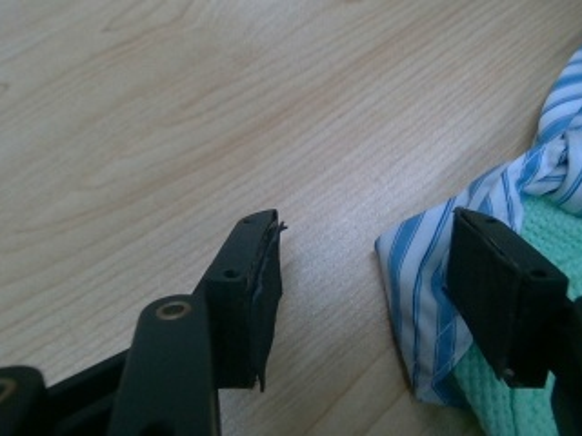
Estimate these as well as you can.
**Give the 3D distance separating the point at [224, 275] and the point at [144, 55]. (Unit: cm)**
Roughly 10.8 centimetres.

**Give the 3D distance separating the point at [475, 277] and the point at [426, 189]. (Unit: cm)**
Roughly 5.3 centimetres.

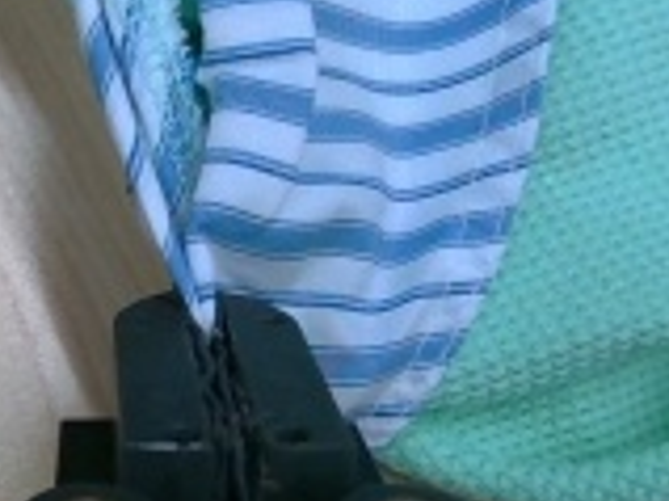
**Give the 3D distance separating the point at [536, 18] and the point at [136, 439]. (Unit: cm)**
Roughly 9.0 centimetres.

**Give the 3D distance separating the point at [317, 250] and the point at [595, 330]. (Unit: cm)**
Roughly 5.3 centimetres.

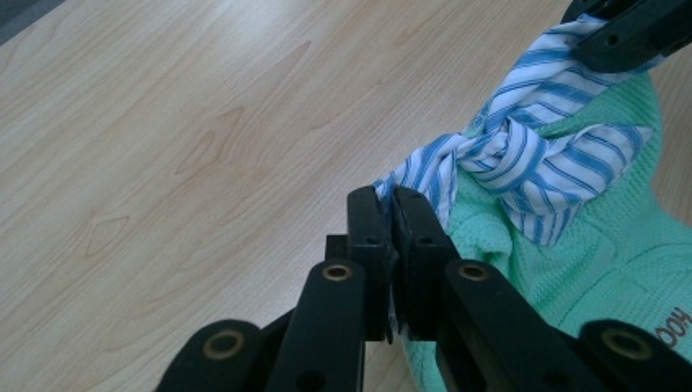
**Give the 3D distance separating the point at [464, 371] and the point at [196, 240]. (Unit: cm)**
Roughly 18.0 centimetres.

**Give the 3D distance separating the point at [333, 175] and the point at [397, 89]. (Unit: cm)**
Roughly 7.7 centimetres.

